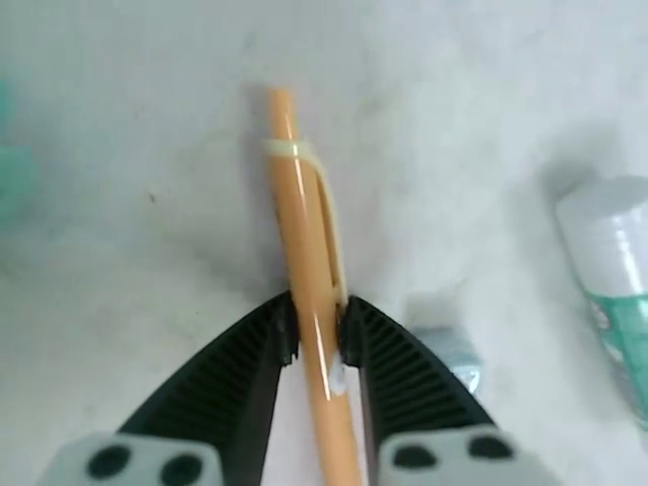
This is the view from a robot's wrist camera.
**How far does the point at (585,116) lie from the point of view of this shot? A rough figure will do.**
~12 cm

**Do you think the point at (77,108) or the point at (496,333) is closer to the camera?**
the point at (77,108)

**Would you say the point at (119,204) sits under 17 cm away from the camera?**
yes

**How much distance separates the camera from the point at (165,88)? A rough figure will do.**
~12 cm

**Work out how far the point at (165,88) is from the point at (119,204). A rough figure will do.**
~3 cm

